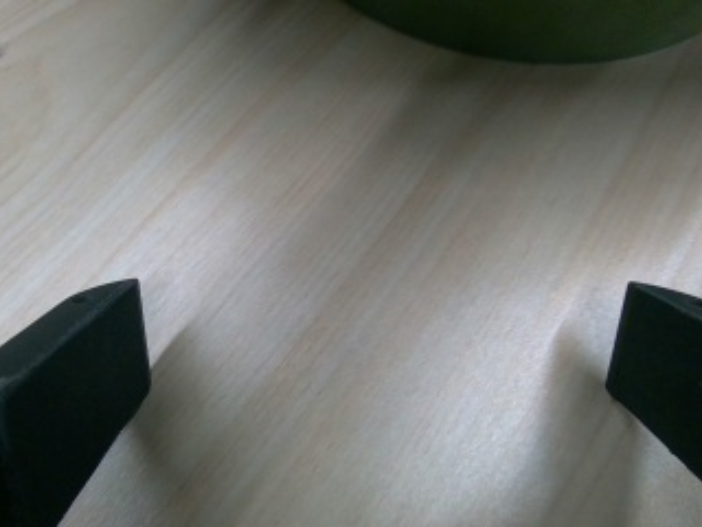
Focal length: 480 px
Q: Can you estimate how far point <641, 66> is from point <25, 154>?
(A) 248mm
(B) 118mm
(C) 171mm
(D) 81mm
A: C
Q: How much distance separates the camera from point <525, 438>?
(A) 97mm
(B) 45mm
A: A
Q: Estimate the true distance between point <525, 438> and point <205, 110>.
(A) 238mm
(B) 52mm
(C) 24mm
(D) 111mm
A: D
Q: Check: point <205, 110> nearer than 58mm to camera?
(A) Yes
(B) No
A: B
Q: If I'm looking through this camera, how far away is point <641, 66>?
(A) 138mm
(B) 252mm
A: A
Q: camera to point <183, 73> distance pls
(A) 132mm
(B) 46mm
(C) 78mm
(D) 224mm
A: A
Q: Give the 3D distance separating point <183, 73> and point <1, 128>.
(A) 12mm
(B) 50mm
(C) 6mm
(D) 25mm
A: B
